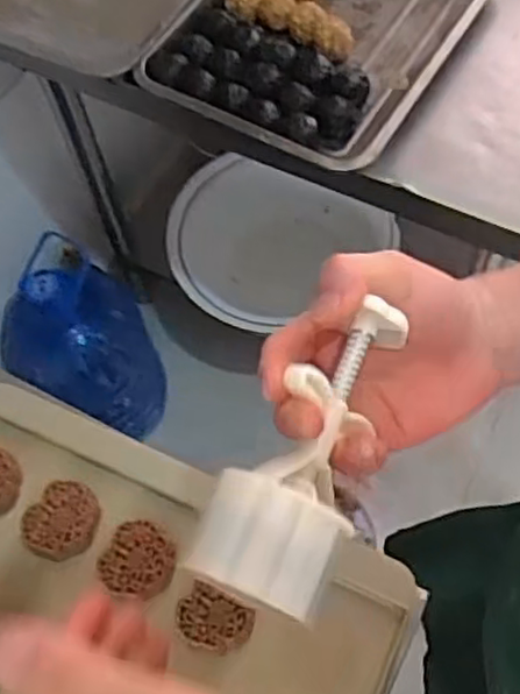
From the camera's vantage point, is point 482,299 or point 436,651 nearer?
point 482,299

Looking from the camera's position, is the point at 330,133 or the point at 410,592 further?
the point at 330,133

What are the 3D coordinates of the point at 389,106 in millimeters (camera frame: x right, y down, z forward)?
(133, -248, 807)

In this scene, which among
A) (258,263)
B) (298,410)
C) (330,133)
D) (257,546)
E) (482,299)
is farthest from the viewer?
(258,263)

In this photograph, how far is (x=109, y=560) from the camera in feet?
1.965

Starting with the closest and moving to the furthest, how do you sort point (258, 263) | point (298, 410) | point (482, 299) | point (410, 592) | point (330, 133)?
point (298, 410)
point (482, 299)
point (410, 592)
point (330, 133)
point (258, 263)

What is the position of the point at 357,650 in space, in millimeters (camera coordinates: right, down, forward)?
(70, 214, 577)

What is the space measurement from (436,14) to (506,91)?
0.428ft

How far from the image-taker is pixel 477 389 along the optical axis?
427 millimetres

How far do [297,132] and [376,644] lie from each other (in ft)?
1.524

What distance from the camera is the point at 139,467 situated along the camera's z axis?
64.6cm

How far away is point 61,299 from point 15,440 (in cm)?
49.5

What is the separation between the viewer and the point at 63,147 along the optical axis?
1.199 metres

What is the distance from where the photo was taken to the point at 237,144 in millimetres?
866

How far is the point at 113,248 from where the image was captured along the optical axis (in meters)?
1.404

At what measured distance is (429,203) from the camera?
2.543ft

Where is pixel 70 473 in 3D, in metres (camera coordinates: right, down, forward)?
(-0.155, 0.102, 0.659)

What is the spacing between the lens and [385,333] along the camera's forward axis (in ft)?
1.307

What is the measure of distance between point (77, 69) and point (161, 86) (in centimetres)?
10.2

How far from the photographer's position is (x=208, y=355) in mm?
1576

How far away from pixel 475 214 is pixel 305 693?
0.450 metres

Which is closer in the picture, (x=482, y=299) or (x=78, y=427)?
(x=482, y=299)

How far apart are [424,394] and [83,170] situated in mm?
965
